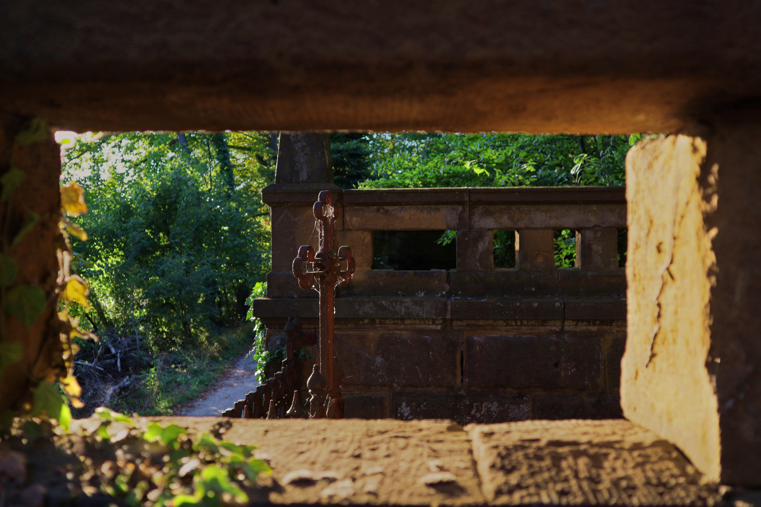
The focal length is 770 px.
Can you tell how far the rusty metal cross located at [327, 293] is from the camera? Looking through the camera, the rusty metal cross located at [327, 293] is about 4.7 metres away.
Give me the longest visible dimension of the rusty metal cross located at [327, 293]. Physically, the rusty metal cross located at [327, 293] is about 1.4 metres in length.
